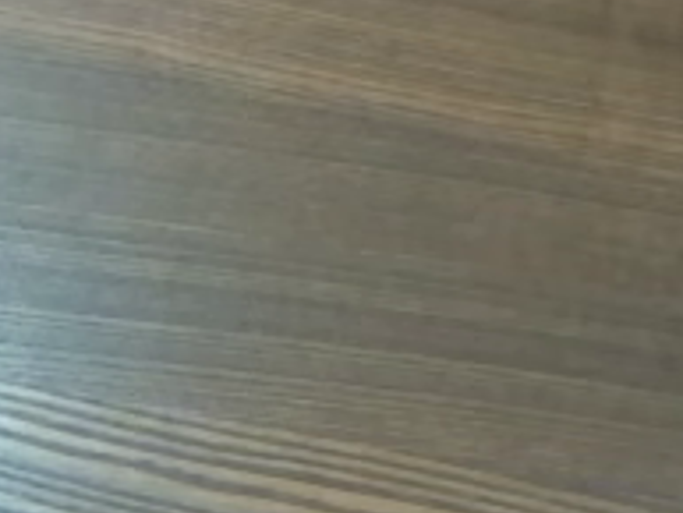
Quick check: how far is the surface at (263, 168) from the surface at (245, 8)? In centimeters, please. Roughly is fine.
6

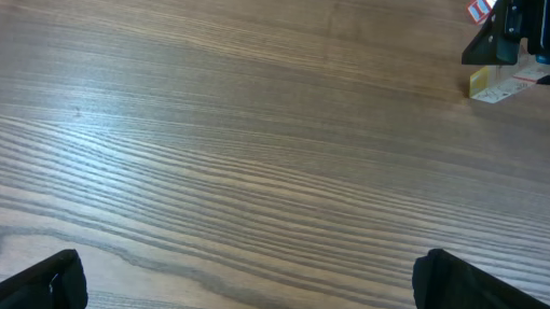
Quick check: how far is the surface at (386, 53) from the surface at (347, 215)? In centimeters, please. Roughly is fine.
20

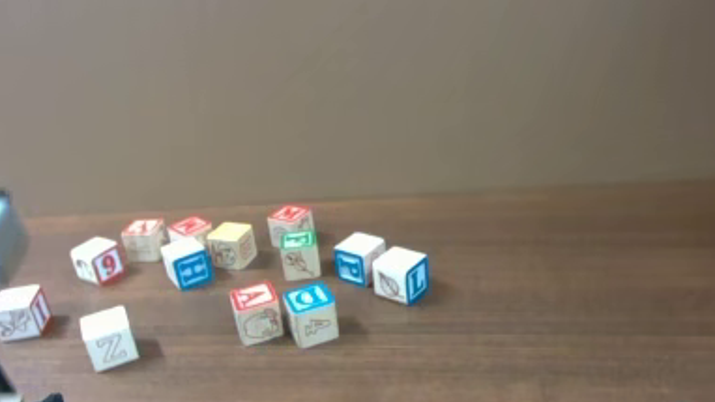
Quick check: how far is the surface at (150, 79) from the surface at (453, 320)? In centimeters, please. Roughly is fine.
39

